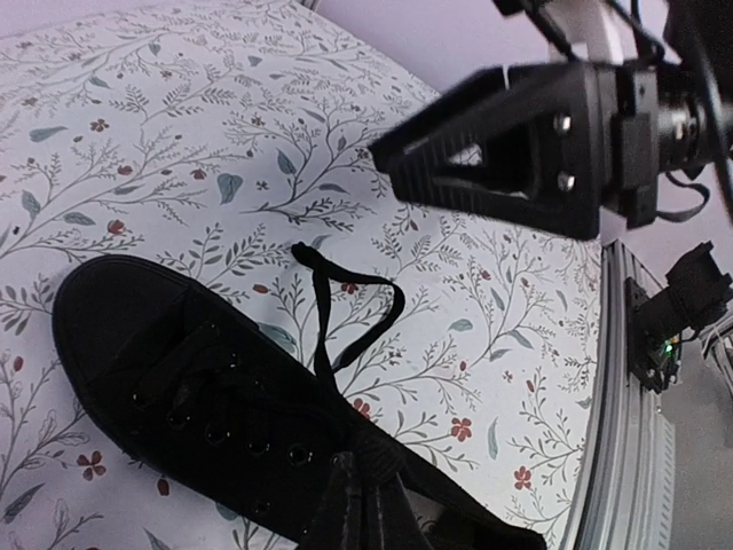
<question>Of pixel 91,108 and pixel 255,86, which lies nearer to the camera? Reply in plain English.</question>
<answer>That's pixel 91,108.</answer>
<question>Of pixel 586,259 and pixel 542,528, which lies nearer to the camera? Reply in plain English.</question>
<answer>That's pixel 542,528.</answer>
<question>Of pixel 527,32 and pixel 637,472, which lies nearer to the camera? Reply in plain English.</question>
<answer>That's pixel 637,472.</answer>
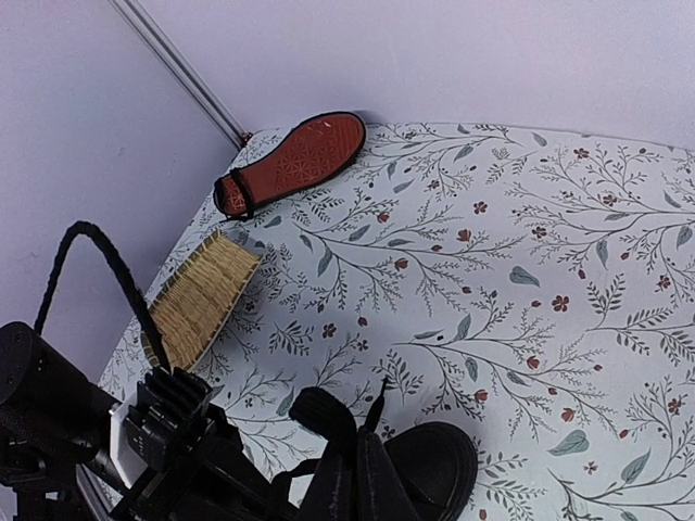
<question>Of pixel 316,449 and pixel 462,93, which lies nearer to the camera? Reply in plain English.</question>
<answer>That's pixel 316,449.</answer>
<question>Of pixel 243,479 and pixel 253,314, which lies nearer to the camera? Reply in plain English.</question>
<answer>That's pixel 243,479.</answer>
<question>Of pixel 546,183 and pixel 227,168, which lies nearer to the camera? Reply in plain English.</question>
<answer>That's pixel 546,183.</answer>
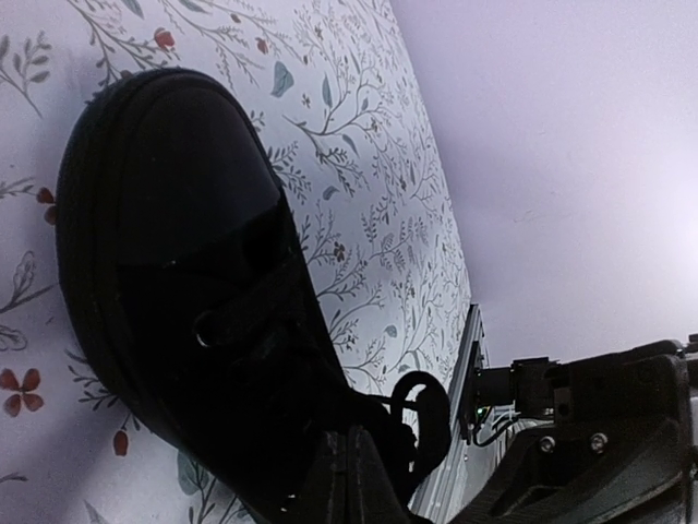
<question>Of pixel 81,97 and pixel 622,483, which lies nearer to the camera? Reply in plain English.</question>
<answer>That's pixel 622,483.</answer>
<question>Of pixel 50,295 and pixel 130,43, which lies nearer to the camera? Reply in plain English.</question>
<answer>That's pixel 50,295.</answer>
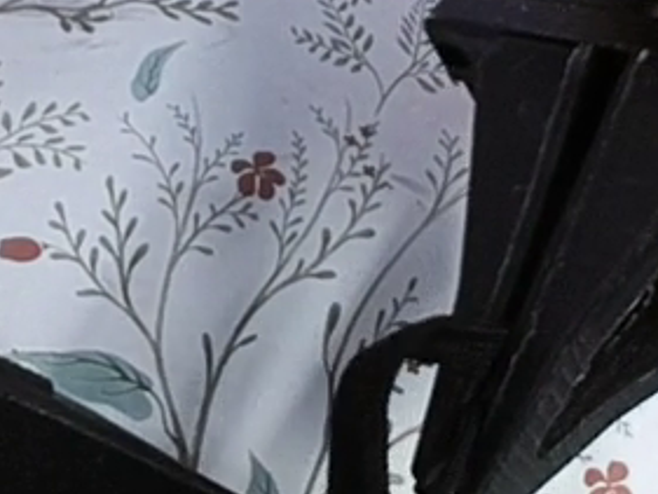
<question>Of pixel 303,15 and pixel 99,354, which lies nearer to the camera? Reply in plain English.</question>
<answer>That's pixel 99,354.</answer>
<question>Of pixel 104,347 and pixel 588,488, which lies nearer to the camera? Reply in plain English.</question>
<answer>That's pixel 104,347.</answer>
